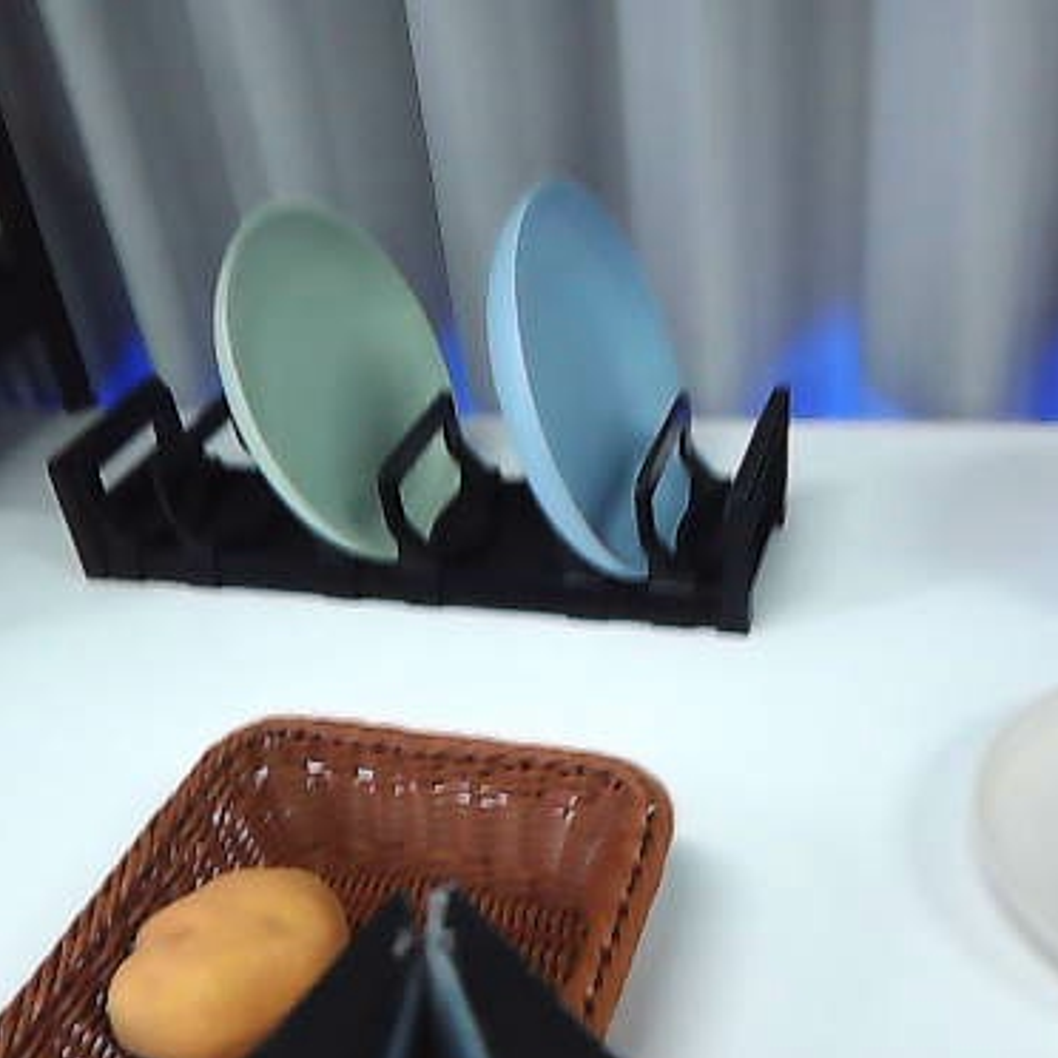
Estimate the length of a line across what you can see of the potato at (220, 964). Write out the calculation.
Physical size ≈ 8.4 cm
Edges: (131, 1054), (312, 873)
Size in the image = √((312 - 131)² + (1054 - 873)²) = 256 px
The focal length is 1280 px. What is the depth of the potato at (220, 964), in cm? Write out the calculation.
Depth = focal length · physical size / size in the image = 1280 · 8.4 / 256 = 42.0 cm
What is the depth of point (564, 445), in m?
0.608
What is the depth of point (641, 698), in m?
0.605
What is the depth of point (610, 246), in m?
0.664
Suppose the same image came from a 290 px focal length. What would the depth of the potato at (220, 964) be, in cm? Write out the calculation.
Depth = focal length · physical size / size in the image = 290 · 8.4 / 256 = 9.5 cm
